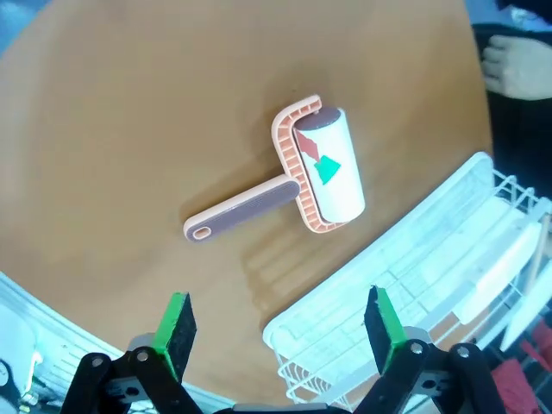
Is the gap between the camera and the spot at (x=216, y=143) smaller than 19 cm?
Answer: no
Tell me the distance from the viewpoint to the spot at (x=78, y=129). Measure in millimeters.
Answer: about 214 mm
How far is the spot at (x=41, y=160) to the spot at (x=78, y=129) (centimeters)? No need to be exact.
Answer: about 4 cm
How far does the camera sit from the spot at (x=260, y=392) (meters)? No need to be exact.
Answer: about 0.49 m
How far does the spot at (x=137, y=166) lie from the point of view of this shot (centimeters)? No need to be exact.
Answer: about 25 cm
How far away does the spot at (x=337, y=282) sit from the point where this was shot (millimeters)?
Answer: about 398 mm
